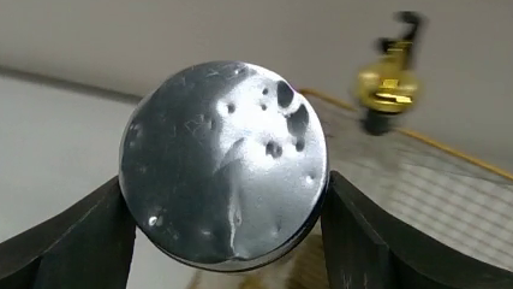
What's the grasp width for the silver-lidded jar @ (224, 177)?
5.5 centimeters.
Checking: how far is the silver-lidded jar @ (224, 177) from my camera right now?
12.1 centimeters.
